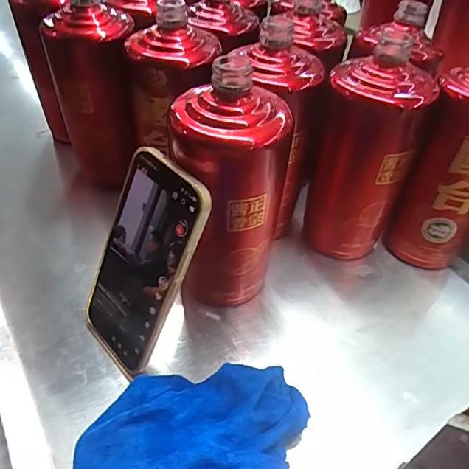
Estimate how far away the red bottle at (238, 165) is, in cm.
32.1
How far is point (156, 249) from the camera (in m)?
0.30
